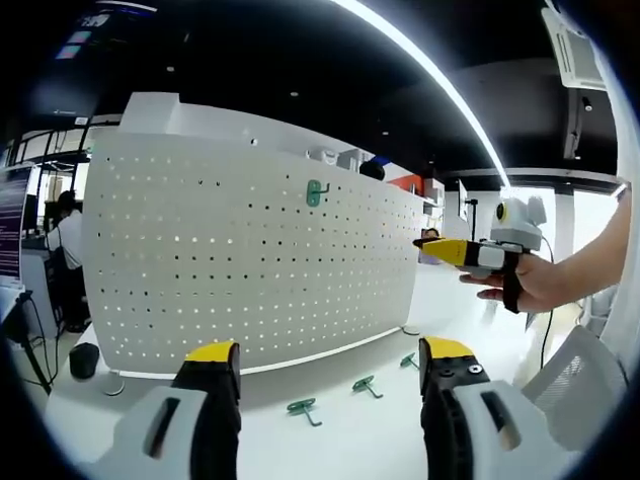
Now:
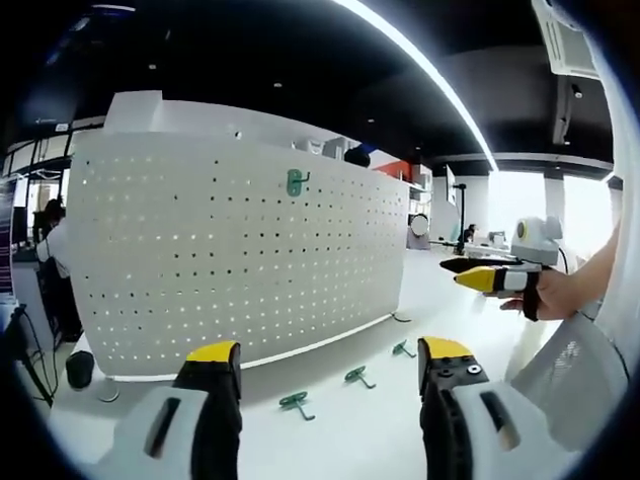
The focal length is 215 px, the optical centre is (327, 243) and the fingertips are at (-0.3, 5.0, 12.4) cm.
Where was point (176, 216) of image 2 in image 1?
[195, 219]
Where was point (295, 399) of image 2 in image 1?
[303, 405]
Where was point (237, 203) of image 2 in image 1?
[257, 210]
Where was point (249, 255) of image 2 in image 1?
[266, 262]
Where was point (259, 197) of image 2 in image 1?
[279, 206]
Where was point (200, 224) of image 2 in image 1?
[219, 228]
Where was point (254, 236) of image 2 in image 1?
[272, 243]
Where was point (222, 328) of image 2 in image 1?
[234, 332]
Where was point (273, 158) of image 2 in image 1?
[291, 167]
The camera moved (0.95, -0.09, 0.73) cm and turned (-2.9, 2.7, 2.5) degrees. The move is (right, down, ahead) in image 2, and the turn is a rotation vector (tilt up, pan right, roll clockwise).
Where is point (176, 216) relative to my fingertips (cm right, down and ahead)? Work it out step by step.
In image 1: (195, 219)
Lens distortion: too large to triangulate
Depth ≈ 23.0 cm
Right of the camera ≈ -19.8 cm
Down from the camera ≈ -3.6 cm
From the fingertips = (right, down, depth) − fingertips = (-19.8, -3.6, 23.0) − (-0.3, 5.0, 12.4) = (-19.5, -8.6, 10.6) cm
Between the fingers? no
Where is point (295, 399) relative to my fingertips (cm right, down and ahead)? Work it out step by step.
In image 1: (303, 405)
Lens distortion: too large to triangulate
Depth ≈ 24.4 cm
Right of the camera ≈ -4.5 cm
Down from the camera ≈ 22.1 cm
From the fingertips = (right, down, depth) − fingertips = (-4.5, 22.1, 24.4) − (-0.3, 5.0, 12.4) = (-4.2, 17.1, 12.0) cm
Between the fingers? no
